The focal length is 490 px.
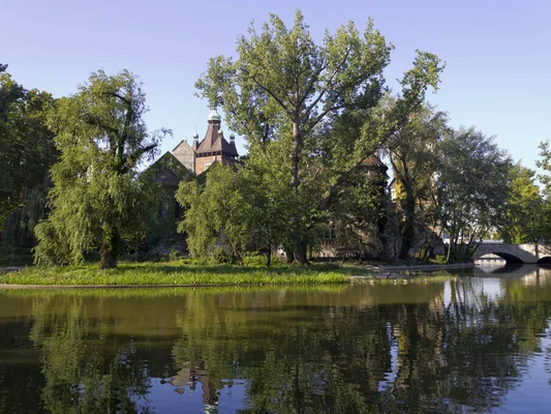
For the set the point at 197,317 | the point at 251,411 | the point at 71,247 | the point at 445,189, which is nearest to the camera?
the point at 251,411

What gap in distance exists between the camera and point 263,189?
32.8 metres

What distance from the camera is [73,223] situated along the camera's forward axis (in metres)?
24.9

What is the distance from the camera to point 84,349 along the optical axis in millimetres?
10016

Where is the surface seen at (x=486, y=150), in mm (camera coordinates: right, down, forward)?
(22437, -6002, 52894)

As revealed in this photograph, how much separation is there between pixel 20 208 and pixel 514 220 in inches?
1972

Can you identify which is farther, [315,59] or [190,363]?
[315,59]

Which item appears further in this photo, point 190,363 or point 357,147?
point 357,147

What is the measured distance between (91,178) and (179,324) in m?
16.0

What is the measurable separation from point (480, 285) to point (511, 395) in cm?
2263

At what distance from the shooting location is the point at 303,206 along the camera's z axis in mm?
32748

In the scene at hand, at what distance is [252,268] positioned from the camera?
2990 cm

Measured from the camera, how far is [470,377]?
8190mm

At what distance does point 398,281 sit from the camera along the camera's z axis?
28857 mm

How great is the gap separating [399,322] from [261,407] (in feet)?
26.0

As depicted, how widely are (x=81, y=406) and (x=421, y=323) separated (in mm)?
9676

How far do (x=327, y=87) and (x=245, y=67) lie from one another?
6.02 meters

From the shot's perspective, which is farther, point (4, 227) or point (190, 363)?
point (4, 227)

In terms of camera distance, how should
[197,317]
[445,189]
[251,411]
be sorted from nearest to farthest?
1. [251,411]
2. [197,317]
3. [445,189]

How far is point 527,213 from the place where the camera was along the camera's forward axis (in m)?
61.6

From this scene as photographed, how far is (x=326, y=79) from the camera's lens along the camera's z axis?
34.1m

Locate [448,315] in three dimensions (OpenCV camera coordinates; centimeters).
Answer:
(536, 335, 1540)

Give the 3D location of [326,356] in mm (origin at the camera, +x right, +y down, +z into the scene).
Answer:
(976, 2882, 9506)
